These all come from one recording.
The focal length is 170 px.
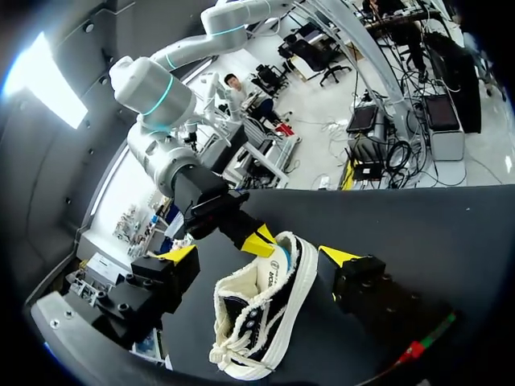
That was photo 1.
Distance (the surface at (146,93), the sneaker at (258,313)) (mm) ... 352
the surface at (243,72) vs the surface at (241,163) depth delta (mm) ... 2157
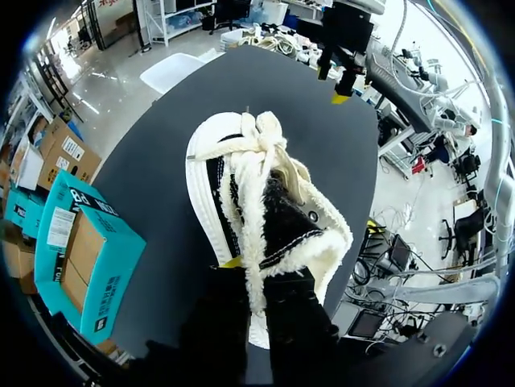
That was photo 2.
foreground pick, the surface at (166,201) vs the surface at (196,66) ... surface at (166,201)
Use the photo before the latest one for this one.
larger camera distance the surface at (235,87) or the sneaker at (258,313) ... surface at (235,87)
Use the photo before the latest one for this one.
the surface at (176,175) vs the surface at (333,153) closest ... surface at (176,175)
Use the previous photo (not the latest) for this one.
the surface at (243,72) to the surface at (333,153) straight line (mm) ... 4577
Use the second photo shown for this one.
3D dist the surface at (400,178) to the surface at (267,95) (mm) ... 1982
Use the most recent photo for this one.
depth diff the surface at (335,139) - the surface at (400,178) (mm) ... -1071
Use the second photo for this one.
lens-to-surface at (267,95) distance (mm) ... 460
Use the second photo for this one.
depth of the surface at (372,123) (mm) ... 523
